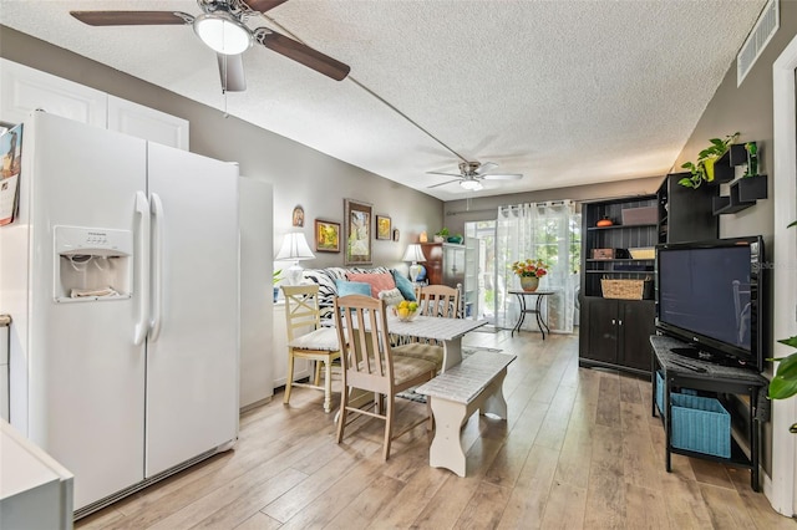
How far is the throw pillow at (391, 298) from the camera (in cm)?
463.7
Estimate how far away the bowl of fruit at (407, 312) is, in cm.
279.7
